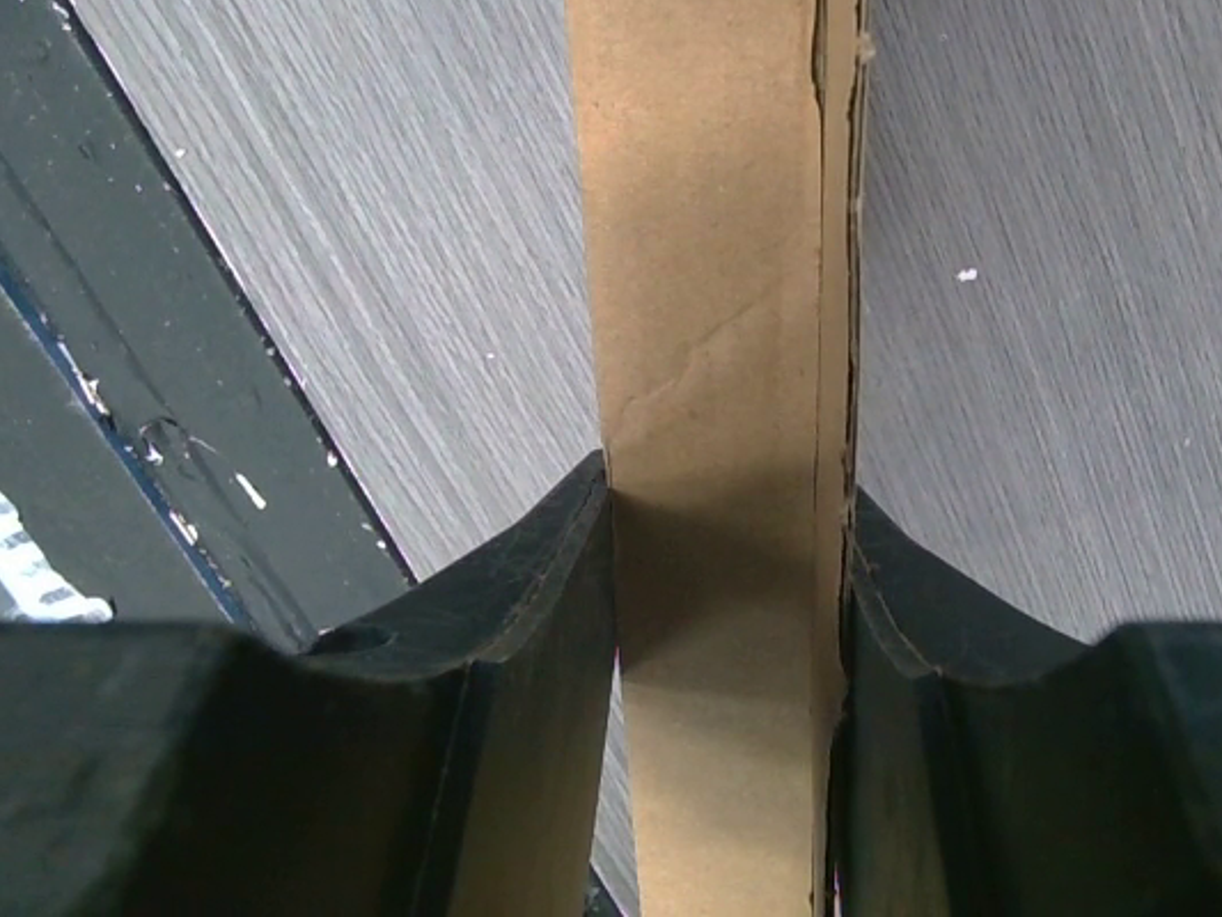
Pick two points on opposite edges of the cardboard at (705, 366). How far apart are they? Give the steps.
Real size ≈ 3.1 cm
Edge pixels: (597, 366), (854, 366)
Size in the image = 854 - 597 = 257 px
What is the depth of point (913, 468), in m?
0.262
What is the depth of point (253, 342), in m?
0.259
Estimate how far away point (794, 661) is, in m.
0.119
